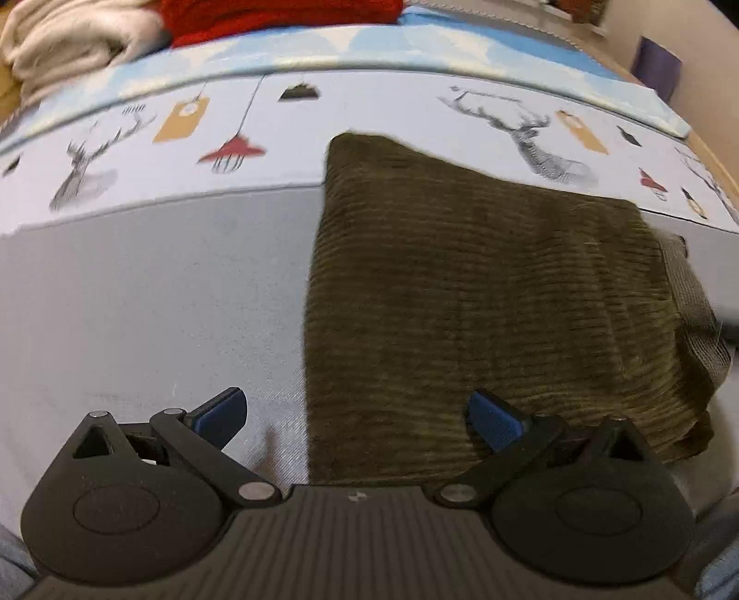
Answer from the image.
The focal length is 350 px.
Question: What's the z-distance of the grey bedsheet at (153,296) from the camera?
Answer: 24.0cm

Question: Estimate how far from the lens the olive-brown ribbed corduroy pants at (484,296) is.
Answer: 19.9cm

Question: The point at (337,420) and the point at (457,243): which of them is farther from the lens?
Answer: the point at (457,243)

